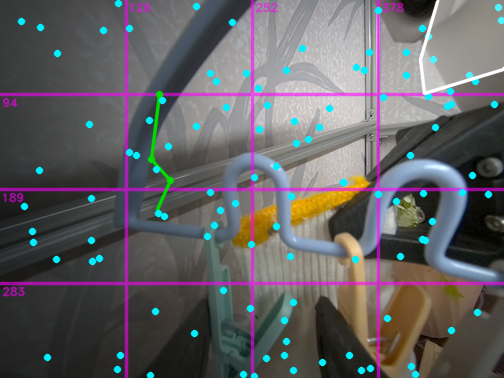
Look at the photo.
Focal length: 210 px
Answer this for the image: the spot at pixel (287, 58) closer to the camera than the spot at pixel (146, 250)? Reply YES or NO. NO
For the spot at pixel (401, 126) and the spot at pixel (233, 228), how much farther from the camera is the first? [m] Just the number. 0.505
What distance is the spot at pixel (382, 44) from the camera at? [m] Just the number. 0.584
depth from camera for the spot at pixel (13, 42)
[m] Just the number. 0.172
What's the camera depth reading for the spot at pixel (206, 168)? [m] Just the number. 0.253
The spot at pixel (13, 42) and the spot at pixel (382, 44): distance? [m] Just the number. 0.747
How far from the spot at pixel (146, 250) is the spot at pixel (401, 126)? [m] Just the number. 0.686
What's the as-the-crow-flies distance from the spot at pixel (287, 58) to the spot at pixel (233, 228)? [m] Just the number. 0.394
